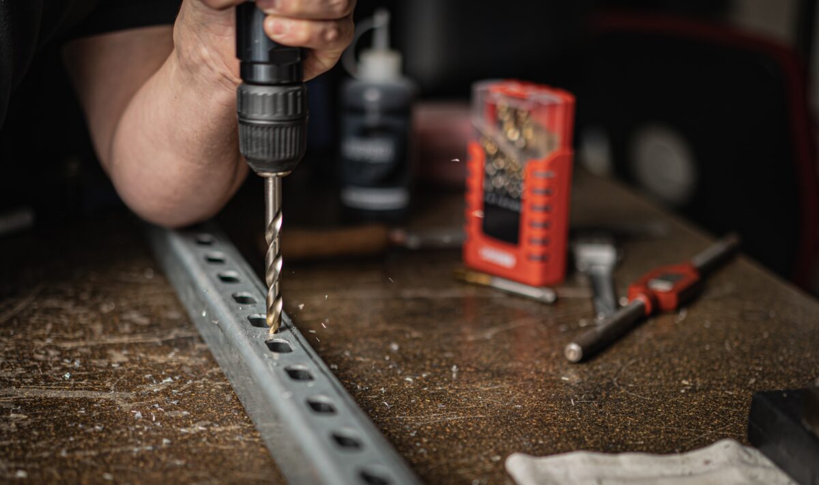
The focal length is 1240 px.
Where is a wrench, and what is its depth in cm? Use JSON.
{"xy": [598, 269], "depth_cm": 100.4}
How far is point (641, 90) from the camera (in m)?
1.51
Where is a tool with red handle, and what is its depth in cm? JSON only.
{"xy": [654, 297], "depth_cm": 92.7}
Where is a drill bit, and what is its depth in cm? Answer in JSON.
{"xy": [273, 250], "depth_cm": 79.2}
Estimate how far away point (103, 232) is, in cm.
107.6
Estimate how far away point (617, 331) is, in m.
0.88
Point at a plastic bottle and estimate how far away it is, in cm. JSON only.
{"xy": [377, 129], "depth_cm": 112.2}
